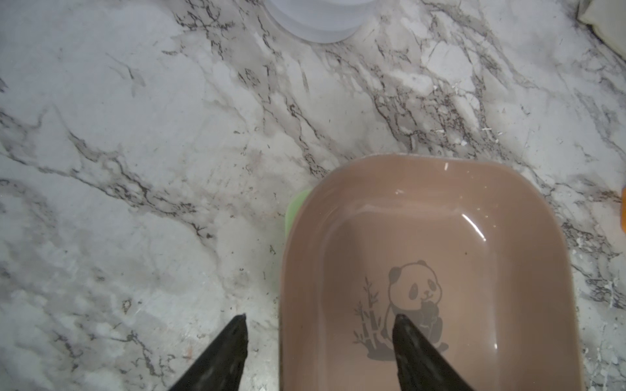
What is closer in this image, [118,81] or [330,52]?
[118,81]

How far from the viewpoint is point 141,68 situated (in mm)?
145

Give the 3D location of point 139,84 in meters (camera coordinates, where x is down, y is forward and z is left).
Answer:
(-0.070, 0.144, 0.116)

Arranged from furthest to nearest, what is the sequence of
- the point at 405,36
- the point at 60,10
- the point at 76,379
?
the point at 405,36, the point at 60,10, the point at 76,379

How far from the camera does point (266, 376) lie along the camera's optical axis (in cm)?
13.7

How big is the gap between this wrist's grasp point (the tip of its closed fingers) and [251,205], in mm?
83

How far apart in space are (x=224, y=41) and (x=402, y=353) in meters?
0.204

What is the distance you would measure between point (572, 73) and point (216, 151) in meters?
0.369

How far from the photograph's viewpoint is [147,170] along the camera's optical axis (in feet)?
0.453

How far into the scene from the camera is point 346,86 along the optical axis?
0.579 feet

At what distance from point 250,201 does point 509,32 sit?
0.986 ft

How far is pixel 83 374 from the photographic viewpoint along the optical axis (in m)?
0.120

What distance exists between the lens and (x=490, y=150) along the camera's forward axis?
20.0 centimetres

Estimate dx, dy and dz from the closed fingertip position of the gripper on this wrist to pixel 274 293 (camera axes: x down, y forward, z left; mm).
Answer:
(8, 48, 27)

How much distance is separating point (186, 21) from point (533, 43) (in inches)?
13.01

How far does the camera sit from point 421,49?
0.647ft

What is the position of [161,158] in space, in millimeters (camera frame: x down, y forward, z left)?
(-24, 141, 99)

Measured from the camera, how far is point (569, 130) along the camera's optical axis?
225 mm

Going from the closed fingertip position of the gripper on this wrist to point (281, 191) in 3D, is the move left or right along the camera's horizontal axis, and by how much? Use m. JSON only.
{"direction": "left", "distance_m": 0.024}

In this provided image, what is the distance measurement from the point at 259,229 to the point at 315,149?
0.223 ft

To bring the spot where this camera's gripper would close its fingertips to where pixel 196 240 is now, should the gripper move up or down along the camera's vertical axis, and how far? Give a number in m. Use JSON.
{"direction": "up", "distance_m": 0.026}

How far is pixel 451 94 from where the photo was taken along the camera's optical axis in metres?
0.199

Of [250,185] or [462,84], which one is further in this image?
[462,84]

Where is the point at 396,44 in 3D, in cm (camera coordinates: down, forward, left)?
(-12.7, 19.2, -7.1)

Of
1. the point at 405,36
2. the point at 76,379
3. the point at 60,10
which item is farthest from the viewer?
the point at 405,36

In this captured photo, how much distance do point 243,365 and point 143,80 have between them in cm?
17.1
